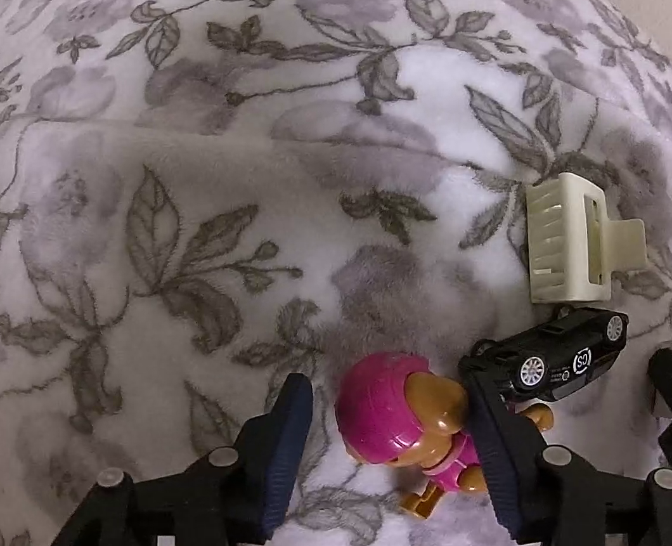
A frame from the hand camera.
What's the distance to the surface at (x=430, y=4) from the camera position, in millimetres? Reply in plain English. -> 186 millimeters.
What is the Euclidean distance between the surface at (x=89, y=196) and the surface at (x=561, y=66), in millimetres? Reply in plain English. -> Approximately 265 millimeters.
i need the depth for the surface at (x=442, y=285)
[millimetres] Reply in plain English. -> 151 millimeters.
